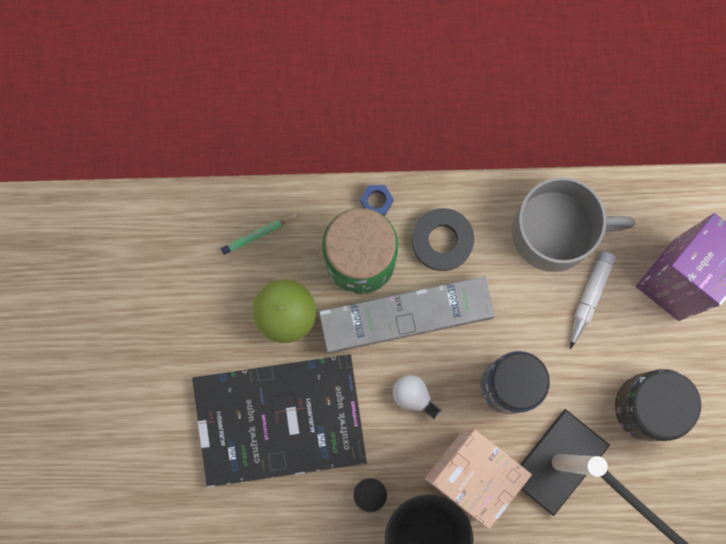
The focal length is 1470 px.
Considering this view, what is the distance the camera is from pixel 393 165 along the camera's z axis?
2.393 m

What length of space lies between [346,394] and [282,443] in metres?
0.088

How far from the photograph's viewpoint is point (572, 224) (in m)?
1.627

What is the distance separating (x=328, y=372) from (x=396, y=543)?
0.198 m

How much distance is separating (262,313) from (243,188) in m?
0.158

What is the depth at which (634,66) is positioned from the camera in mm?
2411

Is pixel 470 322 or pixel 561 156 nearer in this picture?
pixel 470 322

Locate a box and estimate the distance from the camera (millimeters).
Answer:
[478, 477], 1419 millimeters

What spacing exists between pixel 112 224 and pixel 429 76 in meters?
0.910

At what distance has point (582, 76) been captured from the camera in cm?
240.9

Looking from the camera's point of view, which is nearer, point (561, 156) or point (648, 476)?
point (648, 476)

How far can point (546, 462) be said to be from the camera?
5.205ft

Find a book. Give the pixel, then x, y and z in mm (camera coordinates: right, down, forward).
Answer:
(279, 420), at (-91, 162, 1596)

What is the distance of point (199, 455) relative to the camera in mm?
1603

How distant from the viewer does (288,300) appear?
155.9 centimetres

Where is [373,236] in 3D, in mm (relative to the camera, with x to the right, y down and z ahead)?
(10, -36, 1490)

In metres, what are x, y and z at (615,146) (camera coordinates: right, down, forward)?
(0.412, -0.204, 2.396)

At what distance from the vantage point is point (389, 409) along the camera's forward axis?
5.277ft
